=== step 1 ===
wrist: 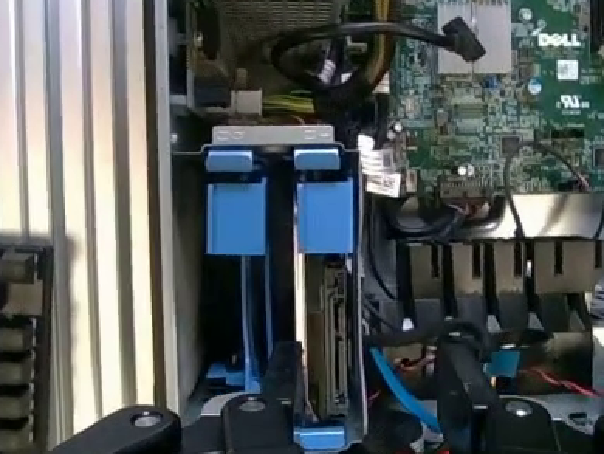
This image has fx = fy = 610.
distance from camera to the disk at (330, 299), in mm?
234
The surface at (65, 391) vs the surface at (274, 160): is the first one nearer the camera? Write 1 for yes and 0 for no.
0
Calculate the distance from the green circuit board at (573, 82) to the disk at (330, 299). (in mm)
233
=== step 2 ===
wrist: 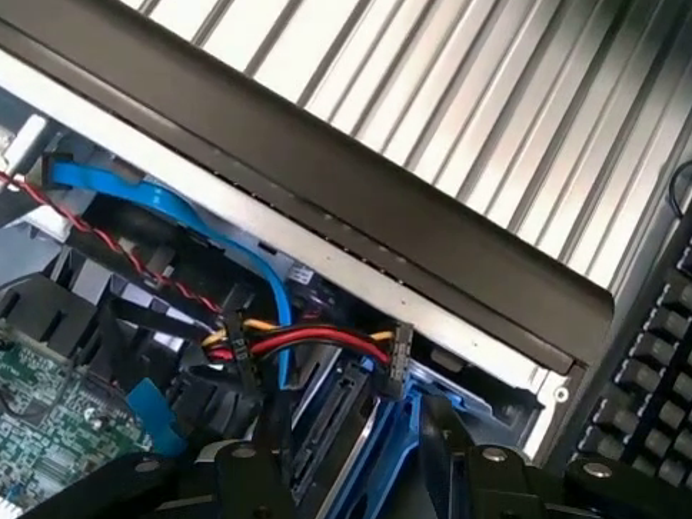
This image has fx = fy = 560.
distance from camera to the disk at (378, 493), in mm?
219
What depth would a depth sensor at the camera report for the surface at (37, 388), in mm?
302
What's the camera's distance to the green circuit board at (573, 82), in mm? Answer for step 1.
363
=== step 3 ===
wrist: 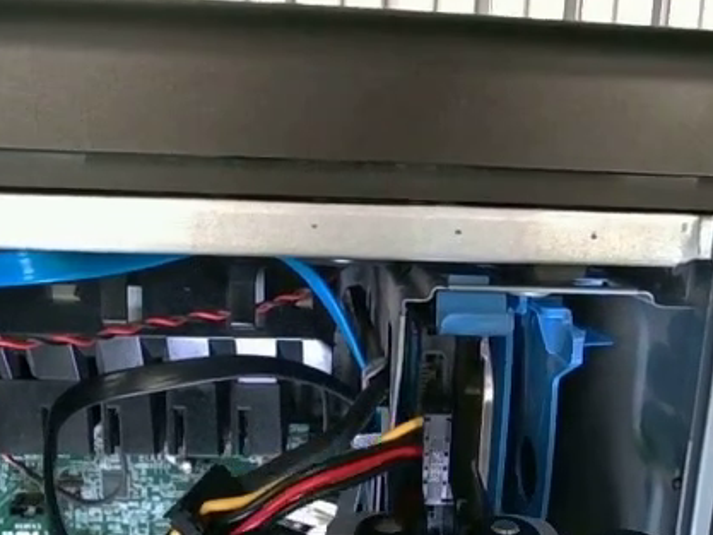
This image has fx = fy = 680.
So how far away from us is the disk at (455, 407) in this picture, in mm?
157
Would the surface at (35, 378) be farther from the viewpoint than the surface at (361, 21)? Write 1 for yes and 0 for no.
1
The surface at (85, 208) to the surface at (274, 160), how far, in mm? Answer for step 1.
193
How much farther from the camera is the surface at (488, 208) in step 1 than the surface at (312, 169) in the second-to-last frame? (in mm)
184
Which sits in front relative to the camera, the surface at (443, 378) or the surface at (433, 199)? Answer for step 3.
surface at (433, 199)
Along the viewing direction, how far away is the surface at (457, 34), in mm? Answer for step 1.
293
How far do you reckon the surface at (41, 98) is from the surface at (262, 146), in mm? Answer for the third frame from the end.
215
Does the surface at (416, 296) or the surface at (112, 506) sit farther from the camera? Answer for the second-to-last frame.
surface at (416, 296)
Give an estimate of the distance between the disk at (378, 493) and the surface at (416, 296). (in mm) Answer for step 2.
85
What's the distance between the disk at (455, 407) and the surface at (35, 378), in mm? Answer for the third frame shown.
135
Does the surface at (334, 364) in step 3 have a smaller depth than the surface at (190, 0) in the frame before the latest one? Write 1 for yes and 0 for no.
1
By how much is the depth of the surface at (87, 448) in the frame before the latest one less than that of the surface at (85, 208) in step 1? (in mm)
79
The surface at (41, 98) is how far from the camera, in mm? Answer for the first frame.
374
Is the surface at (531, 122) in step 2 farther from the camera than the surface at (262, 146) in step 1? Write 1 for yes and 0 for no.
1
